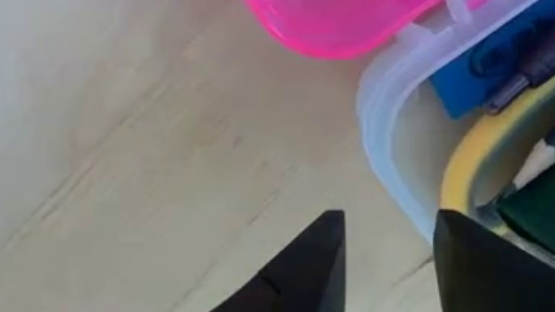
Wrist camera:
Am I, at my fingertips, closer than 5 inches to the blue eraser @ x=512, y=45? (Y/N)
Y
